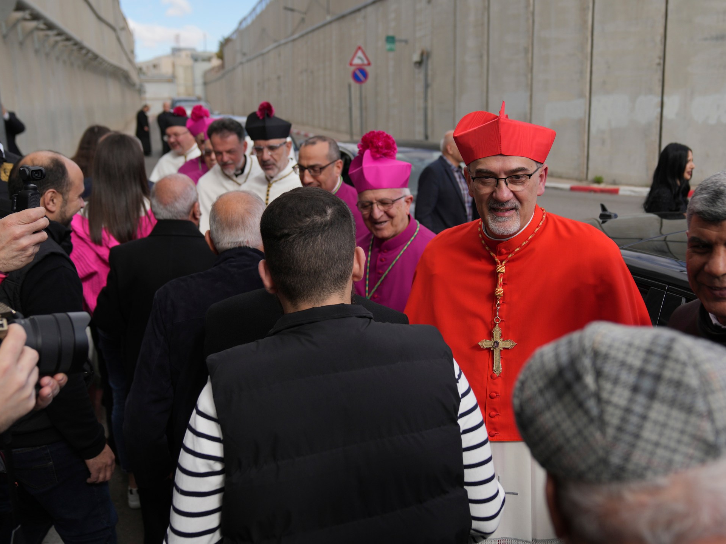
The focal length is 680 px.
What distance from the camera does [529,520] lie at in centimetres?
268

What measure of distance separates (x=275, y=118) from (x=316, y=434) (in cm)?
462

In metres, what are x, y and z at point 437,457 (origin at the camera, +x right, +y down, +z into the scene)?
(0.19, 0.47, 1.73)

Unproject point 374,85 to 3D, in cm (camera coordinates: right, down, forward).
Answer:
(46, -763, 2780)

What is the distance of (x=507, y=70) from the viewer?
1803 centimetres

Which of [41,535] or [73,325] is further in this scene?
[41,535]

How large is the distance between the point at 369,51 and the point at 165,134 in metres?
21.1

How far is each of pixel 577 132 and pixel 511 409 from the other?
14726 mm

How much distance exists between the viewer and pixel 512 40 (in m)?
17.7

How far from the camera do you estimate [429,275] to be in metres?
3.03

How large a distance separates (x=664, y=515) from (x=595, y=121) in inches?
634

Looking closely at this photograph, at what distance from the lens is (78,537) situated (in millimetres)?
2824

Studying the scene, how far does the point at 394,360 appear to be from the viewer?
1729 mm

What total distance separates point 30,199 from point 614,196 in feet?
45.9

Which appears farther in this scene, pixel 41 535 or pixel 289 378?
pixel 41 535

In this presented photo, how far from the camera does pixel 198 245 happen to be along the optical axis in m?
3.58

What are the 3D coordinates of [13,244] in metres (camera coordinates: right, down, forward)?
(-1.13, -0.09, 2.24)

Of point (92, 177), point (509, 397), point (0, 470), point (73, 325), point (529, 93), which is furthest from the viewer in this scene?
point (529, 93)

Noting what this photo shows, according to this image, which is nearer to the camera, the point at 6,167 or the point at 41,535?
the point at 41,535

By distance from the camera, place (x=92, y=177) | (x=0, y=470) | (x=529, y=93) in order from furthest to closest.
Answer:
(x=529, y=93) > (x=92, y=177) > (x=0, y=470)

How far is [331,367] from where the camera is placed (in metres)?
1.68

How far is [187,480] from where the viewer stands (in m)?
1.67

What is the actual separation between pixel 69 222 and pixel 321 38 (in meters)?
32.7
